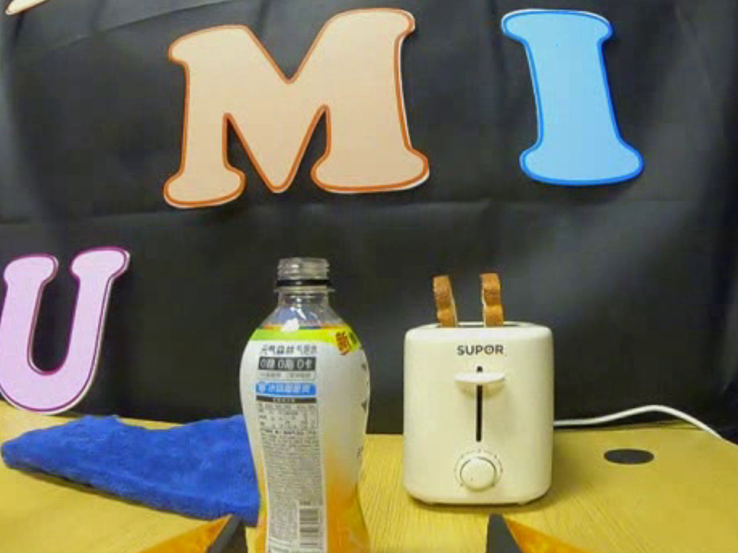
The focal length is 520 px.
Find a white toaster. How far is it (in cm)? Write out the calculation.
Position in the image: (479, 368)
Opposite edges: (402, 413), (552, 413)
Span in the image = 552 − 402 = 150 px
Physical span ≈ 12.4 cm
Depth = focal length × physical span / span in the image = 520 × 12.4 / 150 = 43.0 cm
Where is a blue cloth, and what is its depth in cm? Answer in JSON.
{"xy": [179, 470], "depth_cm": 43.3}
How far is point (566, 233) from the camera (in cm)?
71.6
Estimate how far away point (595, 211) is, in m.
0.71
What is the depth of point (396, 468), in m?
0.54
